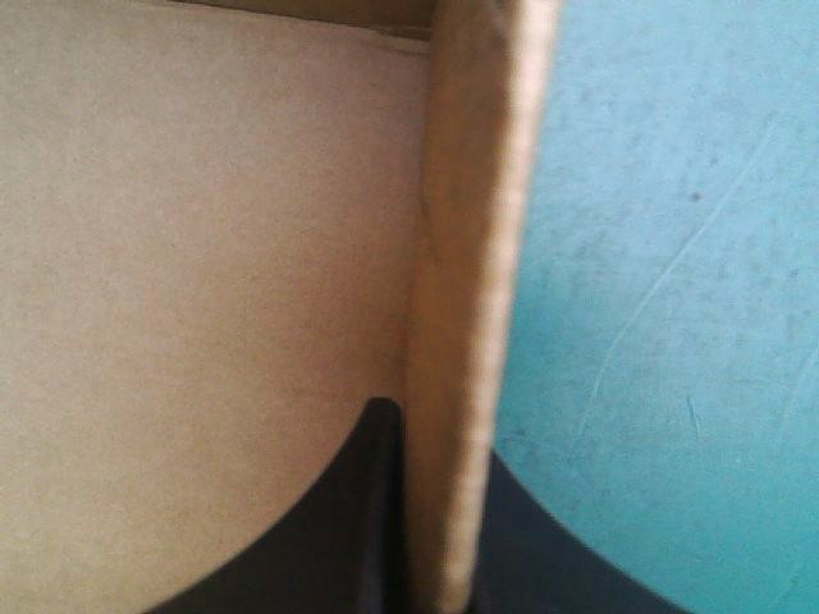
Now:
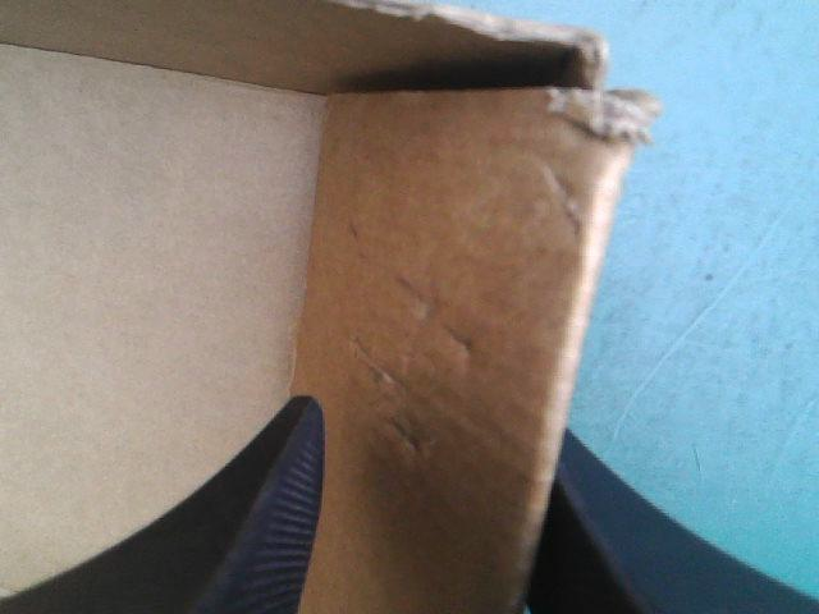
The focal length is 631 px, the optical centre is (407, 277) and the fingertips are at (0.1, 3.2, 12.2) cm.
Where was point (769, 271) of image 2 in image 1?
[767, 185]
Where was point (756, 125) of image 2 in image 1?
[743, 7]
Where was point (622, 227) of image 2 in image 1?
[589, 143]
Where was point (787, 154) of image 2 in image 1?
[781, 41]
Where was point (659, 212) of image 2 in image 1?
[632, 123]
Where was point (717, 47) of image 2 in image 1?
out of view
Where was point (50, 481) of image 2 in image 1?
out of view
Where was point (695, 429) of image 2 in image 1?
[688, 379]
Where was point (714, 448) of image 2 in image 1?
[712, 399]
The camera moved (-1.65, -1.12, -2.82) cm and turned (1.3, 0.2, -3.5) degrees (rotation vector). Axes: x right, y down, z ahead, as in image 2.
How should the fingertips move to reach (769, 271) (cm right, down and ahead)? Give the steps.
In image 1: (767, 185)
Lens distortion: small
Corrected for the turn = (767, 185) rotated by (-1.3, -0.2, 3.5) degrees = (768, 222)
Disparity in y = 222 − 271 = -49 px
Pixels from centre = 222 − 277 = -55 px
Depth = (focal length × move down − pixels from centre × move ahead) / disparity = (631 × (-1.12) − (-55) × (-2.82)) / (-49) = (-706.72 − 155.1) / (-49) = -861.82 / (-49) = 17.6 cm
Right of the camera = (x − centre x) × depth / focal length = (769 − 407) × 17.6 / 631 = 10.1 cm
Down from the camera = (y − centre y) × depth / focal length = (271 − 277) × 17.6 / 631 = -0.2 cm
From the fingertips = (right, down, depth) − fingertips = (10.1, -0.2, 17.6) − (0.1, 3.2, 12.2) = (10.0, -3.4, 5.4) cm
Between the fingers? no
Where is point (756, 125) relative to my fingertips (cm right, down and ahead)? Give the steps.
In image 1: (743, 7)
Lens distortion: small
Corrected for the turn = (743, 7) rotated by (-1.3, -0.2, 3.5) degrees = (752, 45)
Disparity in y = 45 − 125 = -80 px
Pixels from centre = 45 − 277 = -232 px
Depth = (focal length × move down − pixels from centre × move ahead) / disparity = (631 × (-1.12) − (-232) × (-2.82)) / (-80) = (-706.72 − 654.24) / (-80) = -1360.96 / (-80) = 17.0 cm
Right of the camera = (x − centre x) × depth / focal length = (756 − 407) × 17.0 / 631 = 9.4 cm
Down from the camera = (y − centre y) × depth / focal length = (125 − 277) × 17.0 / 631 = -4.1 cm
From the fingertips = (right, down, depth) − fingertips = (9.4, -4.1, 17.0) − (0.1, 3.2, 12.2) = (9.3, -7.3, 4.8) cm
Between the fingers? no
